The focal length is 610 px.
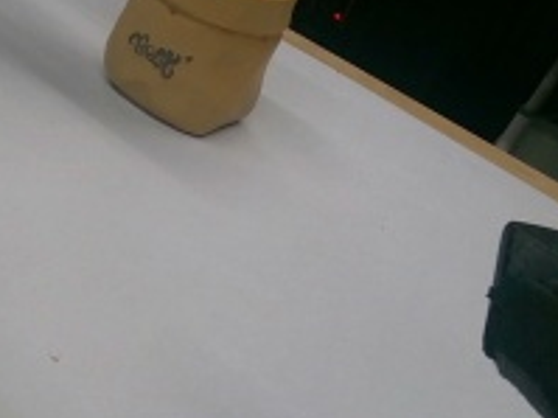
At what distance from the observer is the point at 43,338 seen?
17.6 centimetres

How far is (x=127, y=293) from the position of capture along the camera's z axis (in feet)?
0.672

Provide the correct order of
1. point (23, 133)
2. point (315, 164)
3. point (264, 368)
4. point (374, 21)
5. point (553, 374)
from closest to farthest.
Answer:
1. point (553, 374)
2. point (264, 368)
3. point (23, 133)
4. point (315, 164)
5. point (374, 21)

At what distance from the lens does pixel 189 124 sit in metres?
0.306

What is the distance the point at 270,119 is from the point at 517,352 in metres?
0.282

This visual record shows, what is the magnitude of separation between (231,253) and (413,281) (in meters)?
0.086

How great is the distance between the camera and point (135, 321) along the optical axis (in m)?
0.196

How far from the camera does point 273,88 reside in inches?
15.89

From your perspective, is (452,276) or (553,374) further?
(452,276)

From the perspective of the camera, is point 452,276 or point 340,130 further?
point 340,130

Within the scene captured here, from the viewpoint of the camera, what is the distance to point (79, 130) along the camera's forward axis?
0.904ft

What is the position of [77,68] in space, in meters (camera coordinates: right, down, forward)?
(-0.112, -0.078, 0.325)

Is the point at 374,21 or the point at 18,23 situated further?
the point at 374,21

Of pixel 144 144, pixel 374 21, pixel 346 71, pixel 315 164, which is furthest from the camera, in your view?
pixel 374 21

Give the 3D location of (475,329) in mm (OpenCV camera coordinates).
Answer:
(80, 50, 268)

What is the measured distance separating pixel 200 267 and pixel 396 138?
22.0cm

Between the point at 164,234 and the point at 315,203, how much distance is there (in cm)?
9.1

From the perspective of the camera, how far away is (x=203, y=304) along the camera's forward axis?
215mm

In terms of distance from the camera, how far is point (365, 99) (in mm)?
449

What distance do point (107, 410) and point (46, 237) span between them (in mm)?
74

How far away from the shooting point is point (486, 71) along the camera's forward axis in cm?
164.1

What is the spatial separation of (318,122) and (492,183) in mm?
116

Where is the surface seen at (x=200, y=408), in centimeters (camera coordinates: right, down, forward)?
(-2.4, 5.9, 18.0)
